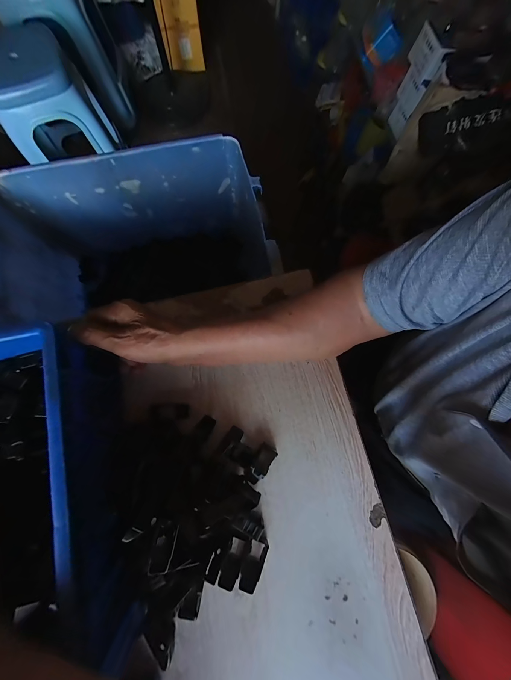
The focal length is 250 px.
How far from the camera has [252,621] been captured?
0.29m

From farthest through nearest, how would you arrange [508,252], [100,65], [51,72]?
1. [100,65]
2. [51,72]
3. [508,252]

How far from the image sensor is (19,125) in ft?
2.78

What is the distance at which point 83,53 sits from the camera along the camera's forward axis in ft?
3.31

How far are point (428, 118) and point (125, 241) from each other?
818 mm

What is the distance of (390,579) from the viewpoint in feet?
0.97

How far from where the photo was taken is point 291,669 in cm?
27.9

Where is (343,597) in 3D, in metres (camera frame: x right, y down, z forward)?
(0.104, 0.303, 0.292)

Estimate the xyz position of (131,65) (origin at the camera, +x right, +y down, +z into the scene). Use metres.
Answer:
(-0.646, -1.433, 1.296)

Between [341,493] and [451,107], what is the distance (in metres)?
0.84

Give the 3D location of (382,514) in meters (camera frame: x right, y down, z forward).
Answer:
(0.159, 0.219, 0.313)

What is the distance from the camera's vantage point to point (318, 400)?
339mm

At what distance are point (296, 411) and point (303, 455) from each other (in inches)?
2.20

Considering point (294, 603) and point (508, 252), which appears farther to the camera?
point (294, 603)

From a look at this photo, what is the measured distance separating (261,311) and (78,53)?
1480 millimetres

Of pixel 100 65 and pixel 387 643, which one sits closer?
pixel 387 643

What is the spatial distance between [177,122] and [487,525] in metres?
1.95

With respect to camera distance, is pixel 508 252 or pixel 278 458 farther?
pixel 278 458

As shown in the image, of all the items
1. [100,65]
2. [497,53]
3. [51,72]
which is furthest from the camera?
[100,65]

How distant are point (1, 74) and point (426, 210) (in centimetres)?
136.1

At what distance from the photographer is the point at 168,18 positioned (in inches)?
46.97

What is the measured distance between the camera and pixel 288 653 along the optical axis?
28.1 cm

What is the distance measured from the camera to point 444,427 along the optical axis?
0.802 ft
